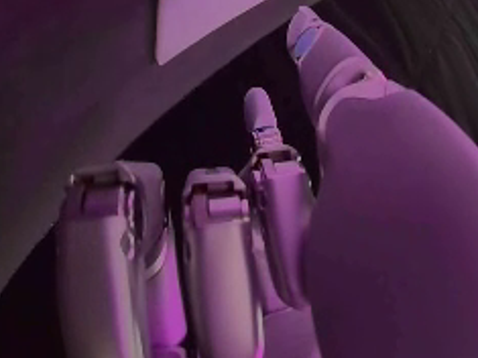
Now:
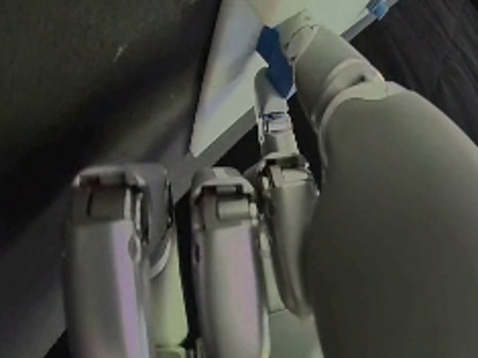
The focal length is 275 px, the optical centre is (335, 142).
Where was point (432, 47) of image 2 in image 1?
[428, 16]
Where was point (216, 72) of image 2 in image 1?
out of view
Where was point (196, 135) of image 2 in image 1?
[160, 41]
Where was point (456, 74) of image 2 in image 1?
[452, 45]
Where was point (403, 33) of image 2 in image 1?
out of view
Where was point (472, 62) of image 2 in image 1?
[470, 35]
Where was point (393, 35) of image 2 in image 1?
out of view
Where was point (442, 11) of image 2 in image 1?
out of view
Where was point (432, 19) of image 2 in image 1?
out of view
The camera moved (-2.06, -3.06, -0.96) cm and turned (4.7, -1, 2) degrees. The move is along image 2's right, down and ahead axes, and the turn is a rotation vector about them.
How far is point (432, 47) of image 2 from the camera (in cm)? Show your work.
Match in image 1: (428, 16)
Lens distortion: too large to triangulate
Depth ~ 136.0 cm
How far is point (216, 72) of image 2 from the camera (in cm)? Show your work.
Match in image 1: out of view, so can't triangulate
Depth ~ 11.9 cm
